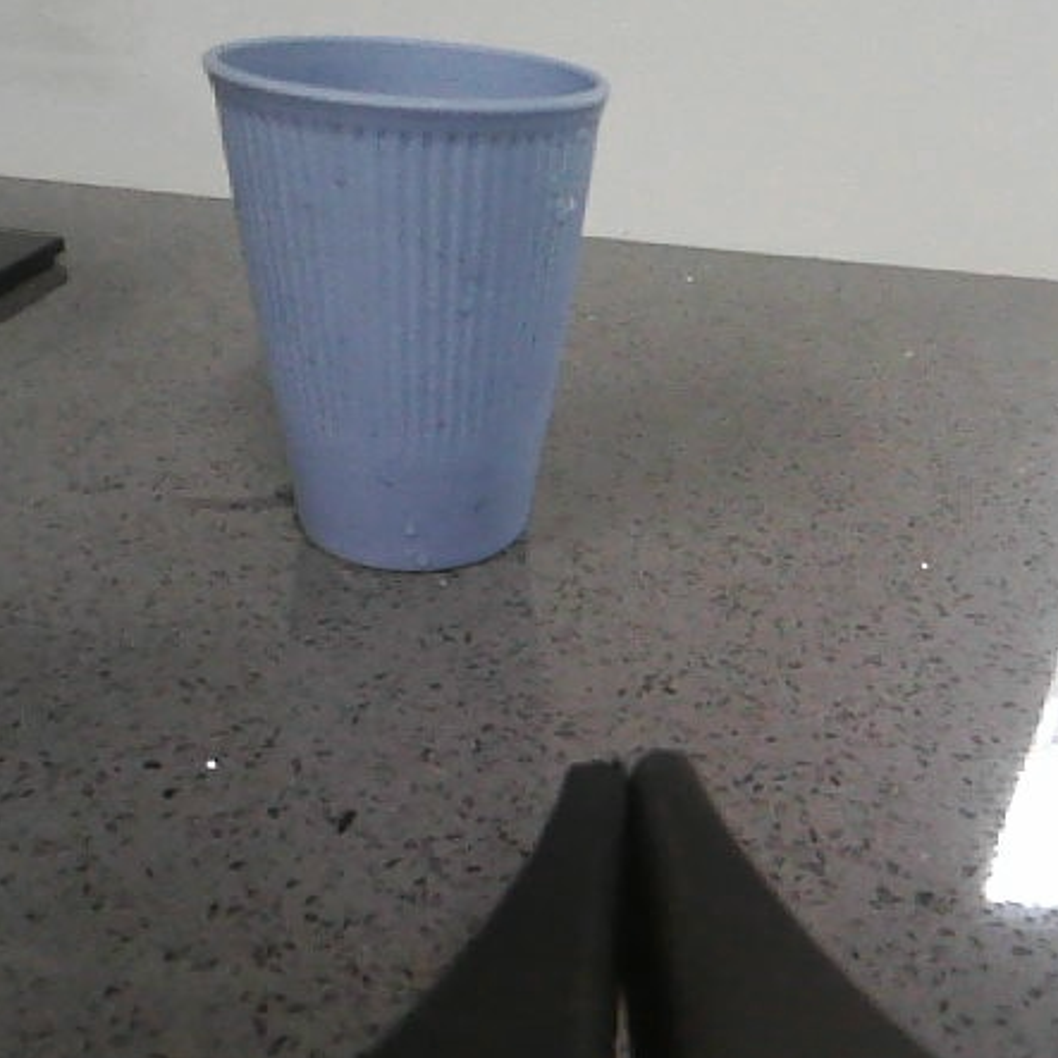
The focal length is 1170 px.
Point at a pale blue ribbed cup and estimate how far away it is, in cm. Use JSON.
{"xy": [411, 292], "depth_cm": 23.2}
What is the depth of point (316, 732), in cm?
22.2
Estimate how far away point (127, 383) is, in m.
0.358
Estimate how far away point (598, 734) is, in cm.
22.9
